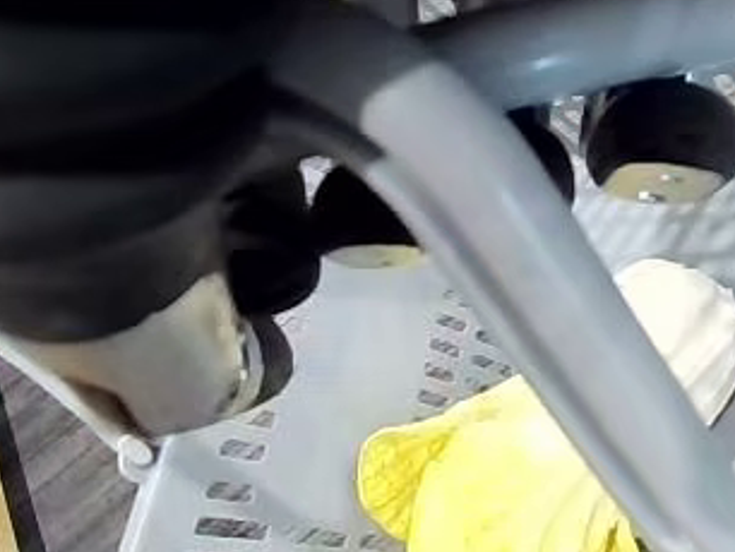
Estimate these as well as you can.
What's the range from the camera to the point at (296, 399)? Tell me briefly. The distance between the lens and the point at (296, 399) is 0.297 m.
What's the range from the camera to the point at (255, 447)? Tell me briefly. The distance between the lens and the point at (255, 447) is 0.287 m.
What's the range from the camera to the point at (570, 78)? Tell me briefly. The distance between the lens and the point at (570, 78) is 0.081 m.
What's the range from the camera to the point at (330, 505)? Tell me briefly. The distance between the lens and the point at (330, 505) is 0.308 m.
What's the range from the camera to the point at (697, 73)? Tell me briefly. The distance between the lens and the point at (697, 73) is 0.103 m.
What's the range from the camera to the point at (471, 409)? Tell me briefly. The distance between the lens and the point at (471, 409) is 0.304 m.
